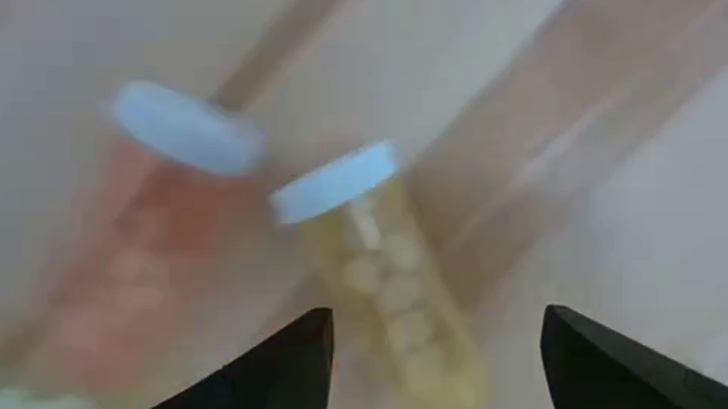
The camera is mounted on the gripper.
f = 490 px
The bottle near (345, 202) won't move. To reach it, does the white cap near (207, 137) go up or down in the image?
down
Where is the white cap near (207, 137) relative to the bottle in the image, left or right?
left
